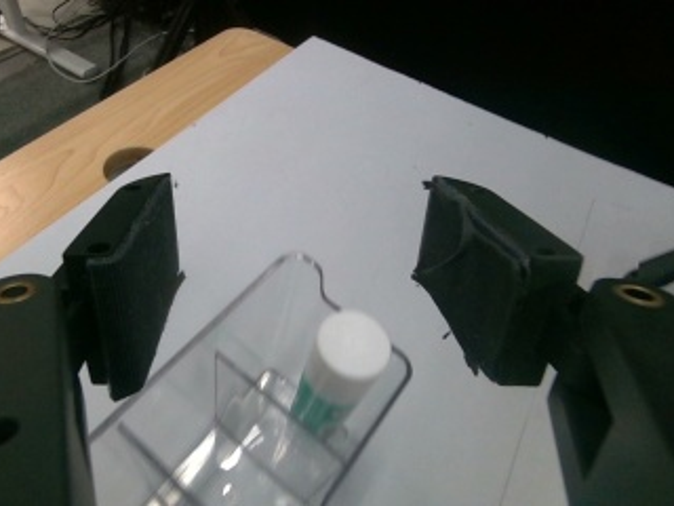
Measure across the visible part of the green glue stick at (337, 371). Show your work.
True size ~ 2.2 cm
Endpoints: (311, 351), (364, 392)
Size in the image = sqrt((364 - 311)**2 + (392 - 351)**2) = 67 px
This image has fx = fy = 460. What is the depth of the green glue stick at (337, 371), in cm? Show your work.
Depth = focal length * true size / size in the image = 460 * 2.2 / 67 = 15.1 cm
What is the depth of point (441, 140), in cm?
38.8
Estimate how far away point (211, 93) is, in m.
0.42
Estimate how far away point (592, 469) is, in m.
0.06
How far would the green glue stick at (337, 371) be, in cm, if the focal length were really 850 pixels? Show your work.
Depth = focal length * true size / size in the image = 850 * 2.2 / 67 = 27.9 cm
